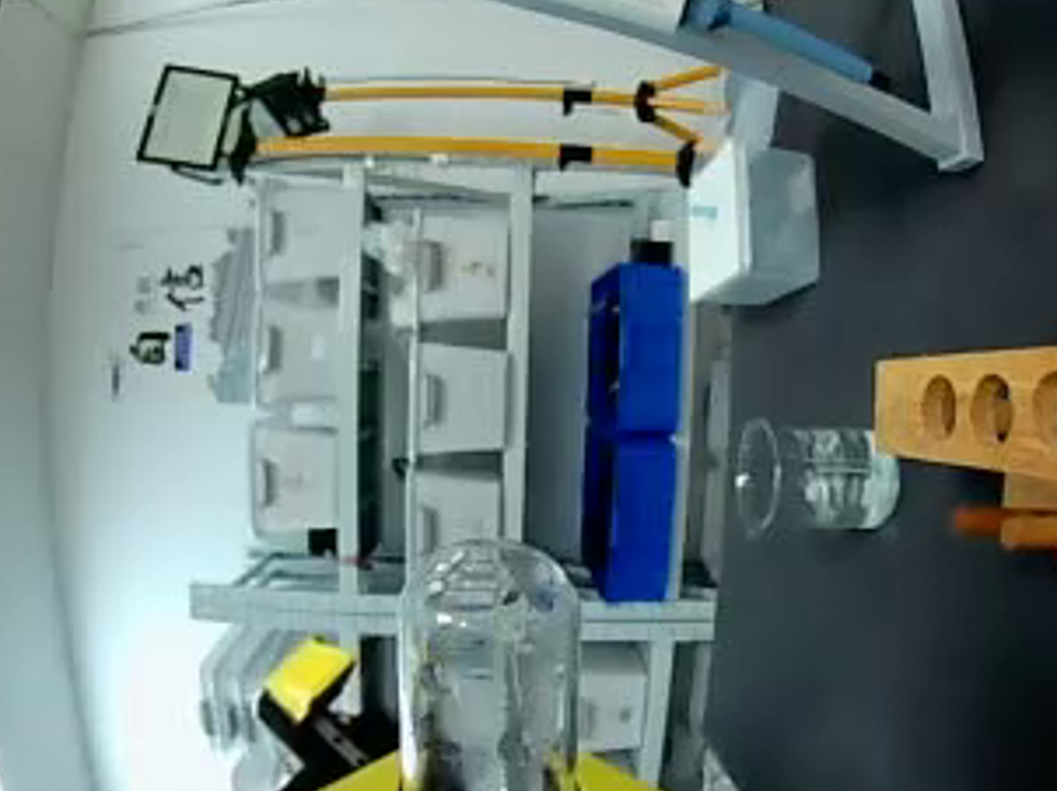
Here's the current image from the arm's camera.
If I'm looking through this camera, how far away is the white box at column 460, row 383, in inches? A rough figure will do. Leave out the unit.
68
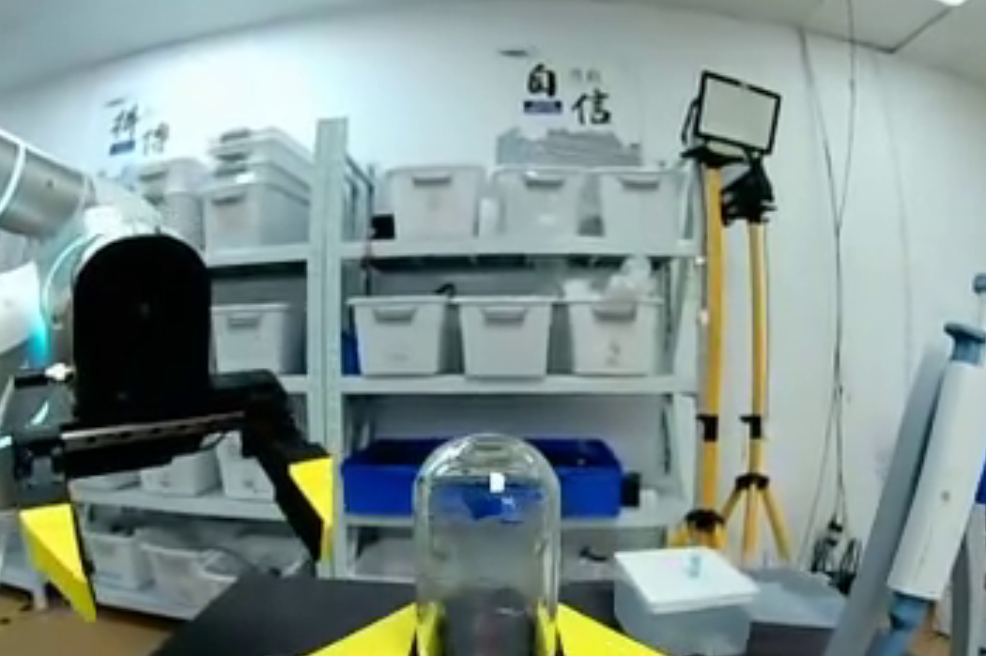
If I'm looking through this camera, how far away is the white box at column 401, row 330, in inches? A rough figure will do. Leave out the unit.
68
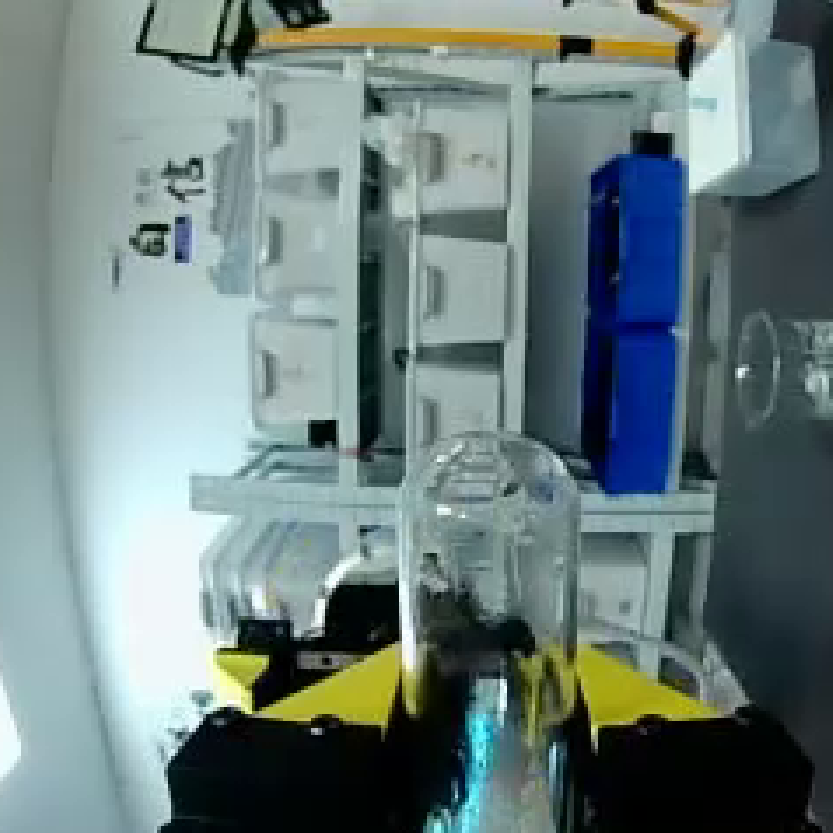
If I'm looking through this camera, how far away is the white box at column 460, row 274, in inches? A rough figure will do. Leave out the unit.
68
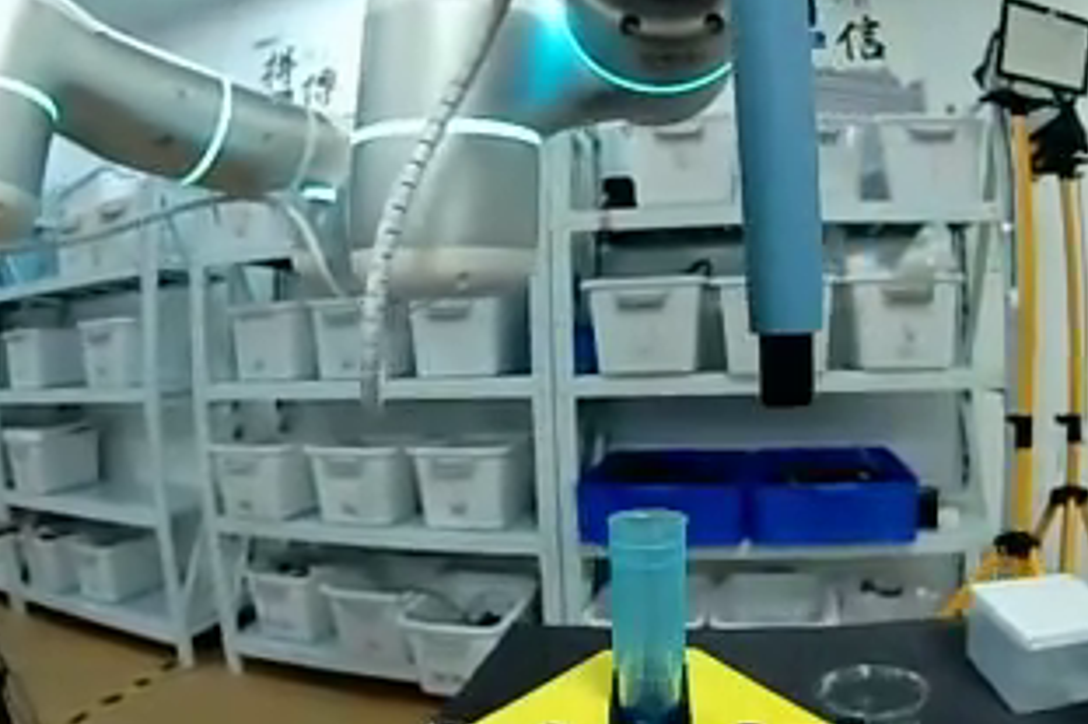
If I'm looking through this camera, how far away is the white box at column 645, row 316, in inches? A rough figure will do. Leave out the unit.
70
